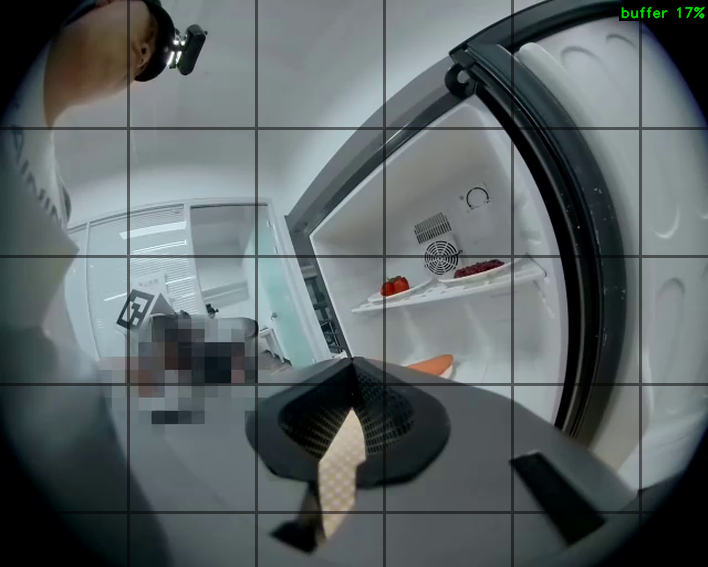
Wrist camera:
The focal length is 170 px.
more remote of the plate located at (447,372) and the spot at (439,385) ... the plate located at (447,372)
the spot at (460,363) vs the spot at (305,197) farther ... the spot at (305,197)
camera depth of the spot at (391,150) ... 16.4 cm
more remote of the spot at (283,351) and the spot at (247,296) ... the spot at (247,296)
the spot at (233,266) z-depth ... 257.7 cm
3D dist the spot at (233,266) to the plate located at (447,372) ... 329.5 cm
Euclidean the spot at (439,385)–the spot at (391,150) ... 22.5 cm
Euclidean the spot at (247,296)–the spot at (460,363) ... 343.4 cm
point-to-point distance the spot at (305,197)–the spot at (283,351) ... 222.4 cm
